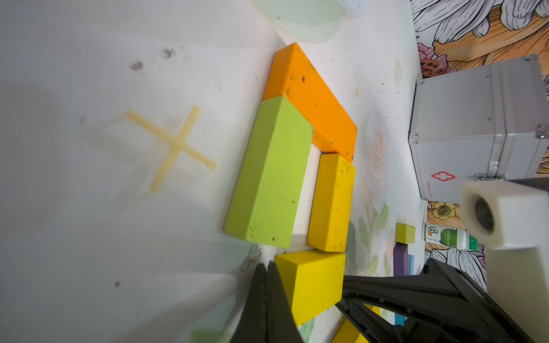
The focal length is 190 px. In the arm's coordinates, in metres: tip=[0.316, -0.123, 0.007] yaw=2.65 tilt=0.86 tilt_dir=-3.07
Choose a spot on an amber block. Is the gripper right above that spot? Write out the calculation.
Amber block: at (331, 201)
Going straight down, the gripper lands at: (262, 271)
Offset right in the picture ≈ 0.048 m
Offset up in the picture ≈ 0.028 m
Picture right, in the arm's axes = (cos(yaw), sin(yaw)) = (cos(2.65), sin(2.65)) = (-0.882, 0.472)
Picture up, in the arm's axes = (-sin(yaw), cos(yaw)) = (-0.472, -0.882)
Move = offset right × picture right + offset up × picture up = 0.048 × (-0.882, 0.472) + 0.028 × (-0.472, -0.882) = (-0.056, -0.002) m
Target = tip + move = (0.316, -0.123) + (-0.056, -0.002) = (0.260, -0.125) m
Distance to move = √((-0.056)² + (-0.002)²) = 0.056 m
Lined up (within 0.02 m)? 0.056 ≥ 0.02, so no
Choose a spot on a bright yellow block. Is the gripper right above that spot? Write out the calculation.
Bright yellow block: at (312, 282)
Going straight down, the gripper lands at: (262, 271)
Offset right in the picture ≈ 0.023 m
Offset up in the picture ≈ -0.009 m
Picture right, in the arm's axes = (cos(yaw), sin(yaw)) = (cos(2.65), sin(2.65)) = (-0.882, 0.472)
Picture up, in the arm's axes = (-sin(yaw), cos(yaw)) = (-0.472, -0.882)
Move = offset right × picture right + offset up × picture up = 0.023 × (-0.882, 0.472) + (-0.009) × (-0.472, -0.882) = (-0.016, 0.019) m
Target = tip + move = (0.316, -0.123) + (-0.016, 0.019) = (0.300, -0.104) m
Distance to move = √((-0.016)² + 0.019²) = 0.025 m
Lined up (within 0.02 m)? 0.025 ≥ 0.02, so no
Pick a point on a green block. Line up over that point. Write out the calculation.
Green block: at (272, 172)
Going straight down, the gripper lands at: (262, 271)
Offset right in the picture ≈ -0.006 m (measured parallel to the ground, though from here the point appears right of the landing spot)
Offset up in the picture ≈ 0.049 m
Picture right, in the arm's axes = (cos(yaw), sin(yaw)) = (cos(2.65), sin(2.65)) = (-0.882, 0.472)
Picture up, in the arm's axes = (-sin(yaw), cos(yaw)) = (-0.472, -0.882)
Move = offset right × picture right + offset up × picture up = -0.006 × (-0.882, 0.472) + 0.049 × (-0.472, -0.882) = (-0.018, -0.046) m
Target = tip + move = (0.316, -0.123) + (-0.018, -0.046) = (0.298, -0.169) m
Distance to move = √((-0.018)² + (-0.046)²) = 0.049 m
Lined up to begin with (within 0.02 m)? 0.049 ≥ 0.02, so no
